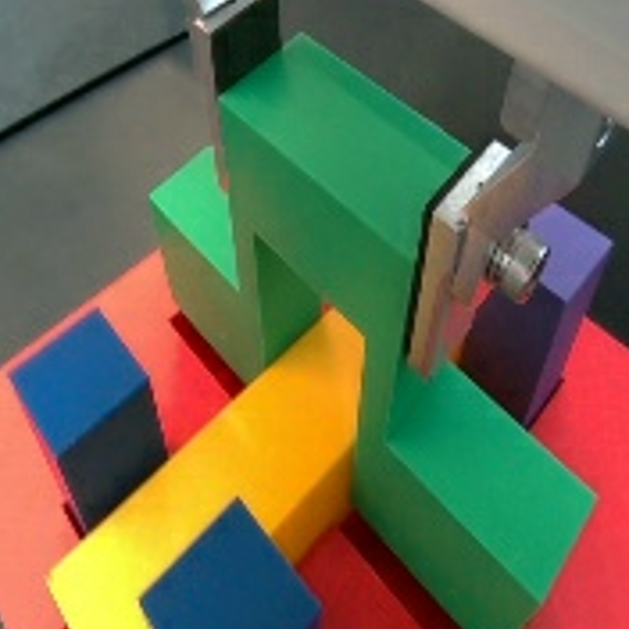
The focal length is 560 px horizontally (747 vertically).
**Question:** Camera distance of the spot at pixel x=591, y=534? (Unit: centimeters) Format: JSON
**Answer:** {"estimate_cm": 19.1}

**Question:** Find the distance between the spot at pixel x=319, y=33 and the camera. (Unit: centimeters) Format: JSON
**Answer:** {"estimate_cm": 42.0}

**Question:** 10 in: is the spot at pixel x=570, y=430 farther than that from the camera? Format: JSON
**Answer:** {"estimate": false}

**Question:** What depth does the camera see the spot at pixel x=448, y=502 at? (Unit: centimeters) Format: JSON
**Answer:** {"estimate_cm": 14.5}

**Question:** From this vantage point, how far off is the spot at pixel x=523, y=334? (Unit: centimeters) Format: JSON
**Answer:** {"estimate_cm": 19.1}

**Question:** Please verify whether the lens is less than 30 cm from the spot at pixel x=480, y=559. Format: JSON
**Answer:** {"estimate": true}

